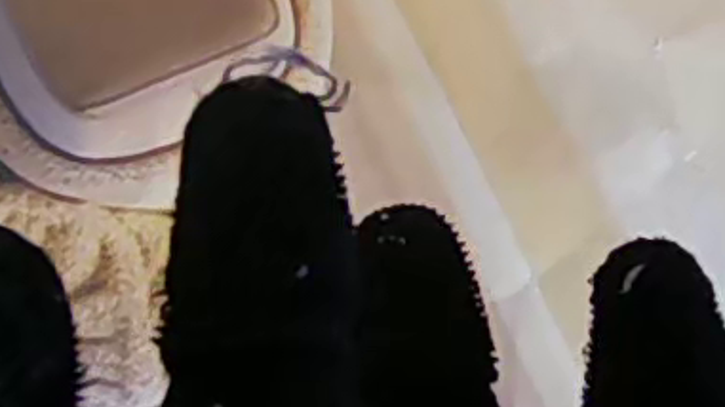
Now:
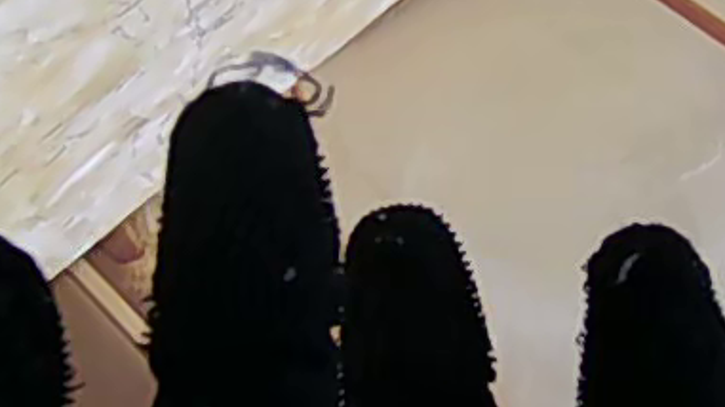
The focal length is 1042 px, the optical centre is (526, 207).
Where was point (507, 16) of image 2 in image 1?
out of view
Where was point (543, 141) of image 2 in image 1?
out of view
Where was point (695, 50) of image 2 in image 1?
out of view
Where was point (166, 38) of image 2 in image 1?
out of view
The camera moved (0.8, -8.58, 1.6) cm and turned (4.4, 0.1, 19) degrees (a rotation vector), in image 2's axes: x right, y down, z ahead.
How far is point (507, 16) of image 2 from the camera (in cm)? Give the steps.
In image 1: out of view, so can't triangulate
Depth: about 46.5 cm
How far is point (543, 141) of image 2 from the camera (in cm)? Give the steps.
In image 1: out of view, so can't triangulate
Depth: about 44.4 cm
